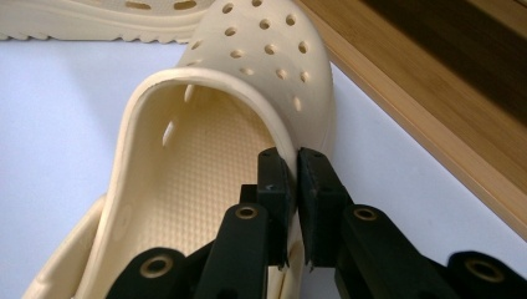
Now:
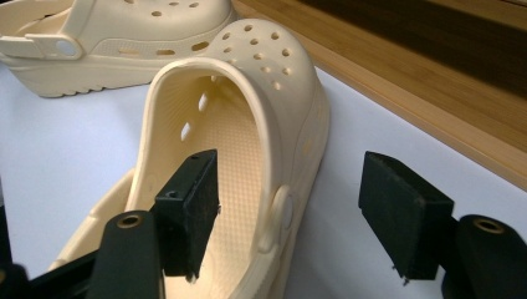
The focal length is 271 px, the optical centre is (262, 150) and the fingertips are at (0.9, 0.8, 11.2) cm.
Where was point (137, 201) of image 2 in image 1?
[106, 246]
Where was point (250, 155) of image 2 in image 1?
[245, 170]
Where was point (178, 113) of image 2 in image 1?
[161, 116]
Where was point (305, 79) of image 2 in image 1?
[323, 88]
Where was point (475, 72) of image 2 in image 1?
[488, 92]
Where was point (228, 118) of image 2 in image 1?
[219, 115]
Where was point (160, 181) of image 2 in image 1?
[137, 210]
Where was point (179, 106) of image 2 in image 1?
[163, 107]
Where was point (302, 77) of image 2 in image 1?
[321, 87]
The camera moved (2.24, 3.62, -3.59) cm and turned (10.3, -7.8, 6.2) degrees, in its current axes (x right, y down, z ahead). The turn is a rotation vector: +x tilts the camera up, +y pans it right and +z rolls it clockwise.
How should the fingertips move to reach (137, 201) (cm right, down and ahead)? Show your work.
In image 1: (106, 246)
Lens distortion: small
Corrected for the turn = (106, 246) rotated by (-10.3, 7.8, -6.2) degrees = (155, 312)
Parallax in y = 312 - 201 = 111 px
Pixels from centre = 312 - 150 = 162 px
Depth = (focal length * move down - pixels from centre * move ahead) / parallax = (271 * 3.62 - 162 * (-3.59)) / 111 = (981.02 - (-581.58)) / 111 = 1562.6 / 111 = 14.1 cm
Right of the camera = (x - centre x) * depth / focal length = (137 - 262) * 14.1 / 271 = -6.5 cm
Down from the camera = (y - centre y) * depth / focal length = (201 - 150) * 14.1 / 271 = 2.7 cm
From the fingertips = (right, down, depth) - fingertips = (-6.5, 2.7, 14.1) - (0.9, 0.8, 11.2) = (-7.4, 1.9, 2.9) cm
Between the fingers? no
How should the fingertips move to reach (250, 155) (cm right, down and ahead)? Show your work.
In image 1: (245, 170)
Lens distortion: small
Corrected for the turn = (245, 170) rotated by (-10.3, 7.8, -6.2) degrees = (287, 220)
Parallax in y = 220 - 155 = 65 px
Pixels from centre = 220 - 150 = 70 px
Depth = (focal length * move down - pixels from centre * move ahead) / parallax = (271 * 3.62 - 70 * (-3.59)) / 65 = (981.02 - (-251.3)) / 65 = 1232.32 / 65 = 19.0 cm
Right of the camera = (x - centre x) * depth / focal length = (250 - 262) * 19.0 / 271 = -0.8 cm
Down from the camera = (y - centre y) * depth / focal length = (155 - 150) * 19.0 / 271 = 0.4 cm
From the fingertips = (right, down, depth) - fingertips = (-0.8, 0.4, 19.0) - (0.9, 0.8, 11.2) = (-1.7, -0.4, 7.8) cm
Between the fingers? no
